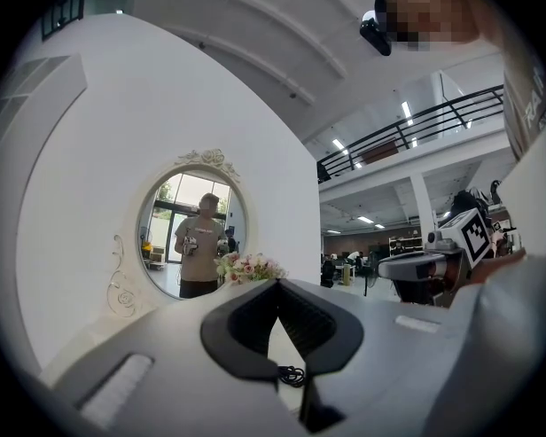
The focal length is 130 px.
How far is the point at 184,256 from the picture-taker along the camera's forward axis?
0.454 metres

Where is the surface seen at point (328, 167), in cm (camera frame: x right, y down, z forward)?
(142.5, -133.1, 317.7)

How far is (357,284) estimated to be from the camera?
376.5cm

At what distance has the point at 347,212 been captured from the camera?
3711mm

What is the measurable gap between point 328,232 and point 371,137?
146.91 inches

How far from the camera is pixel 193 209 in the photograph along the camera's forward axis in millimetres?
498

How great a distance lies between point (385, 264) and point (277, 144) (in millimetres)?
899

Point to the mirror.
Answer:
(192, 236)

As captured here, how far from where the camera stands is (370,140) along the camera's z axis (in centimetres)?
229.3

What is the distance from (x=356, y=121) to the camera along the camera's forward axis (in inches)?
122.61

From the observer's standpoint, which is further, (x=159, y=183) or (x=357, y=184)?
(x=357, y=184)

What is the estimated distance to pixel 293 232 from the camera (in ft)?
2.623

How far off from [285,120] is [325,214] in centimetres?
312.8

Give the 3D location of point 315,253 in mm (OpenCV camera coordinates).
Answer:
(314, 261, 937)

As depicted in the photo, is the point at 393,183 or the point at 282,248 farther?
the point at 393,183

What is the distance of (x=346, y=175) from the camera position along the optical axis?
243.4cm

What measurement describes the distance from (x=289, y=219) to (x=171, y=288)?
66.5 centimetres

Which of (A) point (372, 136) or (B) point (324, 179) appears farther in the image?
(B) point (324, 179)
